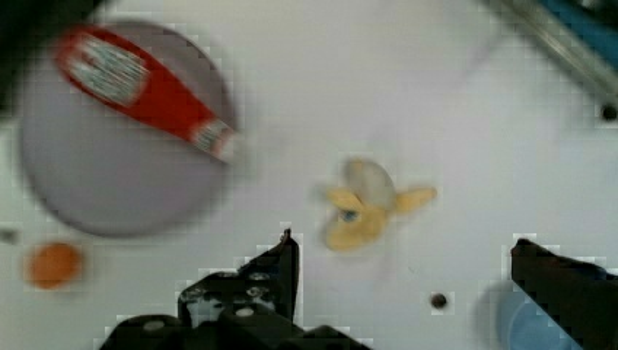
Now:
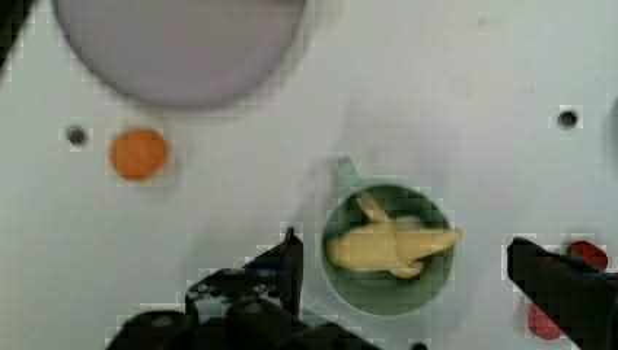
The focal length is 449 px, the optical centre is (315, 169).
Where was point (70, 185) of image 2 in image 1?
out of view
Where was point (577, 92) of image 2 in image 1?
out of view
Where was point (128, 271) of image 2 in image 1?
[246, 70]
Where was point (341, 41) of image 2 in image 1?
out of view
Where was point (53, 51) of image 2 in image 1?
out of view
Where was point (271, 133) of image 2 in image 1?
out of view
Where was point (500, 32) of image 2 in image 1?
out of view
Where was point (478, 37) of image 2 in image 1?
out of view
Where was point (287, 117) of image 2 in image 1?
out of view
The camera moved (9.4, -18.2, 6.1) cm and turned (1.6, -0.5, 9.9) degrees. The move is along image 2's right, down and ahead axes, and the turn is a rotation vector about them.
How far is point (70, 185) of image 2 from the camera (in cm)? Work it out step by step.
Match in image 1: out of view, so can't triangulate
Depth by eye ≈ 44.7 cm
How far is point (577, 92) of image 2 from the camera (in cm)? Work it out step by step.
Match in image 1: out of view, so can't triangulate
Depth by eye ≈ 45.2 cm
